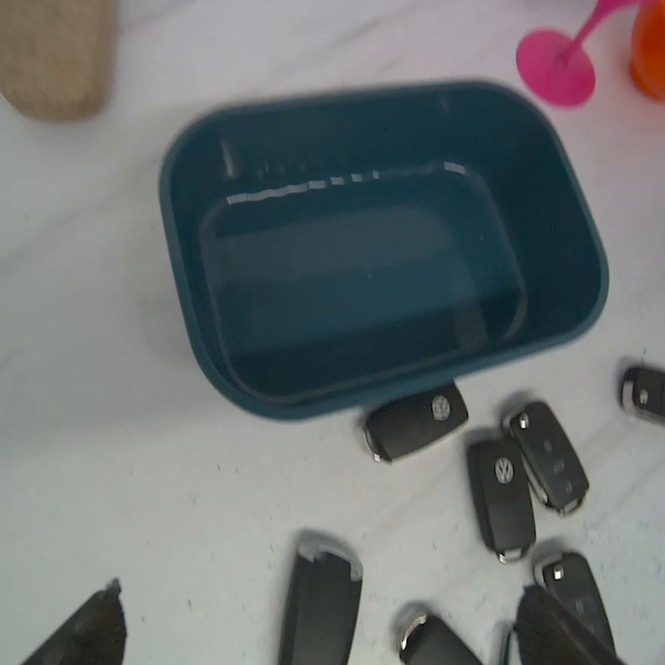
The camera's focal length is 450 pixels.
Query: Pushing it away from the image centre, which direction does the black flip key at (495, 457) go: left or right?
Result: Right.
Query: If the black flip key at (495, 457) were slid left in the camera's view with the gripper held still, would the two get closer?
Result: Yes.
